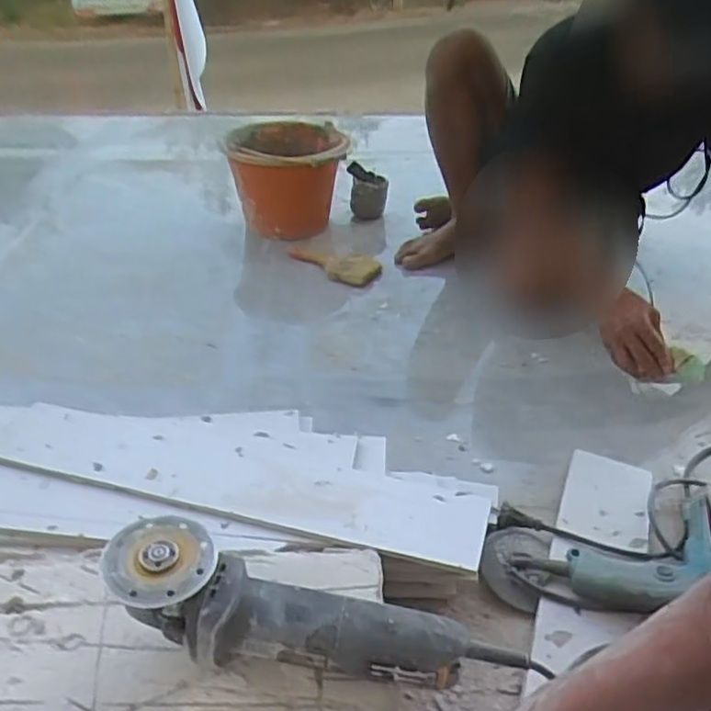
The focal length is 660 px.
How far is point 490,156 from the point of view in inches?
45.69

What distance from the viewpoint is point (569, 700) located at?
406 millimetres

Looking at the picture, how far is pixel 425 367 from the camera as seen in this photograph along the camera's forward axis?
106.0cm

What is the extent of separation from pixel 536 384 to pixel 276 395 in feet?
1.32

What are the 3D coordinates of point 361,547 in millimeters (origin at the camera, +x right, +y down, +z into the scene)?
(6, 189, 652)

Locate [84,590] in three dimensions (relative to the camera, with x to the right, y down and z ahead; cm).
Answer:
(-24.2, 21.0, 59.1)

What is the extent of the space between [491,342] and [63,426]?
67.4cm

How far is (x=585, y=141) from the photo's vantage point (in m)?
1.21

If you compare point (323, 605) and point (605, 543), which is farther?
point (605, 543)

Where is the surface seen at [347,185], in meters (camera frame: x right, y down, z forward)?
(-0.018, -0.396, 1.537)

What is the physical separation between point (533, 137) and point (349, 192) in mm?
520

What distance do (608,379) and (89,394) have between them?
813mm

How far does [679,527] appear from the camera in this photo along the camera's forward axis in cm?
78.5

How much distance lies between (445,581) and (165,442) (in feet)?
1.19

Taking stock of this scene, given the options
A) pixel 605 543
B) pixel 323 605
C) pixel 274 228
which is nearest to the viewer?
pixel 323 605

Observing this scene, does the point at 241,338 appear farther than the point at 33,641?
Yes

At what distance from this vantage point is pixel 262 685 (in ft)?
1.72

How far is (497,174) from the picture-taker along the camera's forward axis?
120.8 cm

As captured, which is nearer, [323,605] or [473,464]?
[323,605]

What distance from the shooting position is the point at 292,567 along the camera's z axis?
617 millimetres

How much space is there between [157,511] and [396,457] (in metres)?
0.32

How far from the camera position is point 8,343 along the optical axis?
43.04 inches

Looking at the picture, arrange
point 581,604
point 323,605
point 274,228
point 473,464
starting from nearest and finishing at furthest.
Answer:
point 323,605 < point 581,604 < point 473,464 < point 274,228
